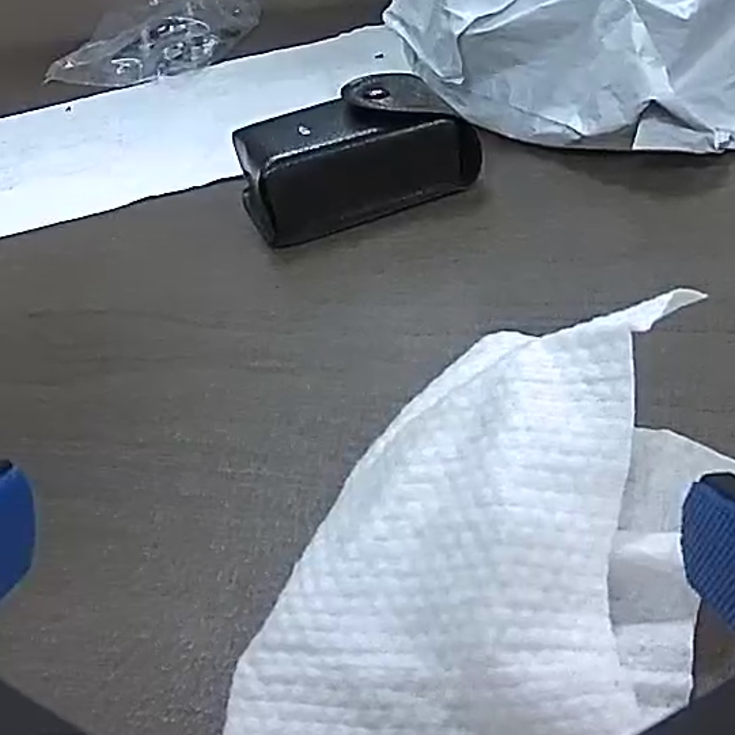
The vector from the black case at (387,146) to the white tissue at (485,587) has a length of 7.5 in.
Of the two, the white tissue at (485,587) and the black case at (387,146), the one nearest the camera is the white tissue.
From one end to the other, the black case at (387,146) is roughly 3.1 in.
